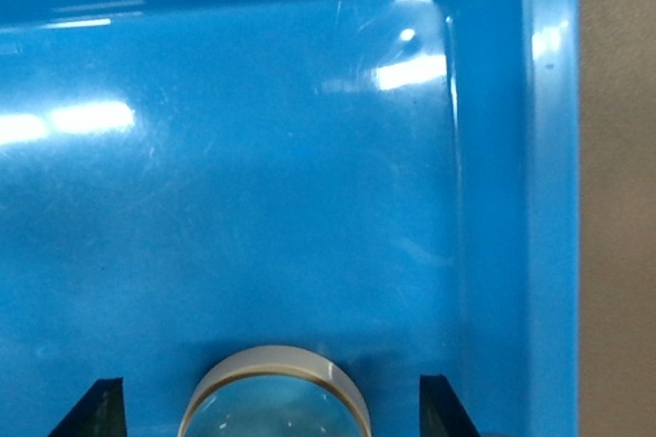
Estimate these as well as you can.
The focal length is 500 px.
Tell me the gap between the fingertips and the blue tray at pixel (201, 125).
approximately 8.7 cm
